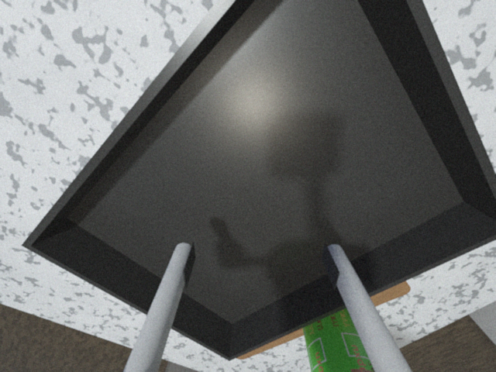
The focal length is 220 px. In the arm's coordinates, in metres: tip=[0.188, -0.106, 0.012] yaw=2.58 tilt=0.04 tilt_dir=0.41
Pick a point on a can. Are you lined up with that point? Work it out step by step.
Can: pixel (335, 345)
Spot straight below the gripper: (257, 201)
Gap right in the picture ≈ 0.092 m
Gap up in the picture ≈ -0.155 m
Picture right, in the arm's axes = (cos(yaw), sin(yaw)) = (cos(2.58), sin(2.58)) = (-0.846, 0.533)
Picture up, in the arm's axes = (-sin(yaw), cos(yaw)) = (-0.533, -0.846)
Move = gap right × picture right + gap up × picture up = 0.092 × (-0.846, 0.533) + (-0.155) × (-0.533, -0.846) = (0.005, 0.180) m
New position = tip + move = (0.188, -0.106) + (0.005, 0.180) = (0.193, 0.074) m
Length of the move = √(0.005² + 0.180²) = 0.180 m
Lined up (within 0.02 m)? 0.180 ≥ 0.02, so no
